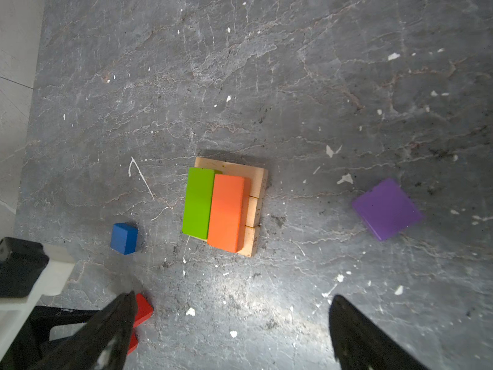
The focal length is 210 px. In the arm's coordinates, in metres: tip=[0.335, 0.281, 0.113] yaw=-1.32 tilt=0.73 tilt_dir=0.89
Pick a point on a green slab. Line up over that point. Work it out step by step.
Green slab: pixel (200, 180)
Going straight down, the gripper lands at: (282, 256)
Gap right in the image: about -0.067 m
Gap up in the image: about 0.064 m
Image right, in the arm's axes = (cos(yaw), sin(yaw)) = (cos(-1.32), sin(-1.32)) = (0.248, -0.969)
Image up, in the arm's axes = (-sin(yaw), cos(yaw)) = (0.969, 0.248)
Move = gap right * image right + gap up * image up = -0.067 * (0.248, -0.969) + 0.064 * (0.969, 0.248) = (0.045, 0.081) m
Goal = tip + move = (0.335, 0.281) + (0.045, 0.081) = (0.380, 0.362) m
Distance to move = sqrt(0.045^2 + 0.081^2) = 0.093 m
Lined up to begin with (within 0.02 m)? 0.093 >= 0.02, so no
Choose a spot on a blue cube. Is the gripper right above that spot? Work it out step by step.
Blue cube: pixel (124, 235)
Going straight down, the gripper lands at: (282, 256)
Gap right in the image: about -0.192 m
Gap up in the image: about 0.008 m
Image right, in the arm's axes = (cos(yaw), sin(yaw)) = (cos(-1.32), sin(-1.32)) = (0.248, -0.969)
Image up, in the arm's axes = (-sin(yaw), cos(yaw)) = (0.969, 0.248)
Move = gap right * image right + gap up * image up = -0.192 * (0.248, -0.969) + 0.008 * (0.969, 0.248) = (-0.040, 0.188) m
Goal = tip + move = (0.335, 0.281) + (-0.040, 0.188) = (0.295, 0.469) m
Distance to move = sqrt((-0.040)^2 + 0.188^2) = 0.192 m
Lined up (within 0.02 m)? 0.192 >= 0.02, so no
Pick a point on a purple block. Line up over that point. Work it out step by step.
Purple block: pixel (385, 207)
Going straight down, the gripper lands at: (282, 256)
Gap right in the image: about 0.073 m
Gap up in the image: about 0.041 m
Image right, in the arm's axes = (cos(yaw), sin(yaw)) = (cos(-1.32), sin(-1.32)) = (0.248, -0.969)
Image up, in the arm's axes = (-sin(yaw), cos(yaw)) = (0.969, 0.248)
Move = gap right * image right + gap up * image up = 0.073 * (0.248, -0.969) + 0.041 * (0.969, 0.248) = (0.058, -0.061) m
Goal = tip + move = (0.335, 0.281) + (0.058, -0.061) = (0.393, 0.220) m
Distance to move = sqrt(0.058^2 + (-0.061)^2) = 0.084 m
Lined up to begin with (within 0.02 m)? 0.084 >= 0.02, so no
